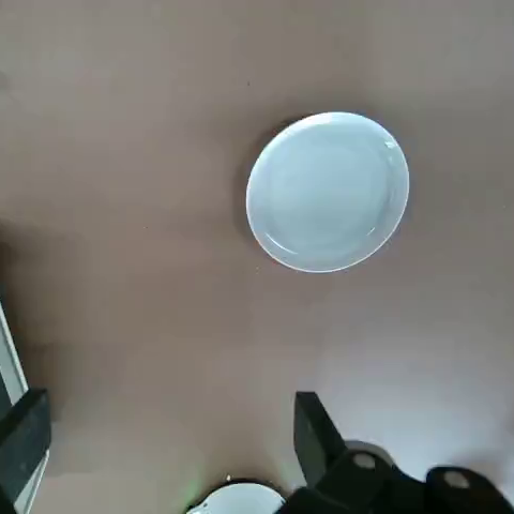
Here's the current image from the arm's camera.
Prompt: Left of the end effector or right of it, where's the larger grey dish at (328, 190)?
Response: Pretty sure it's right.

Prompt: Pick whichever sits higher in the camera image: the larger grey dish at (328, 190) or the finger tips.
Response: The larger grey dish at (328, 190) is higher in the camera image.

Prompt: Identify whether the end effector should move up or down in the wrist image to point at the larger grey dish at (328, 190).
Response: Move the hand up.

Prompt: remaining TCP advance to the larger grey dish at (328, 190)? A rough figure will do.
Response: 34 centimetres ahead.

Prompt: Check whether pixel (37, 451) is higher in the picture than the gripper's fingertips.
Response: No.

